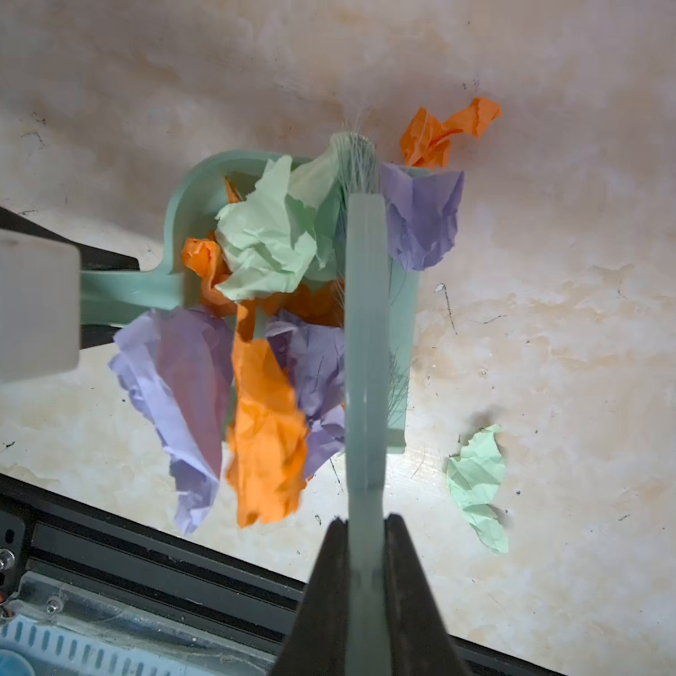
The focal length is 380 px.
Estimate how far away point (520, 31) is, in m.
0.24
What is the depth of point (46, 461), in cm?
28.4
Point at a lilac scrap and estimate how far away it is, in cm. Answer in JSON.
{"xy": [169, 364], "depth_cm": 14.4}
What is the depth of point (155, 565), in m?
0.29
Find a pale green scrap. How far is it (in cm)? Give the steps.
Location: (477, 468)
Endpoints: (450, 490), (498, 488)
Size in pixels = √((498 - 450)² + (490 - 488)²) = 48 px
True size ≈ 3.4 cm
Distance from the camera = focal length × true size / size in pixels = 380 × 3.4 / 48 = 26.9 cm
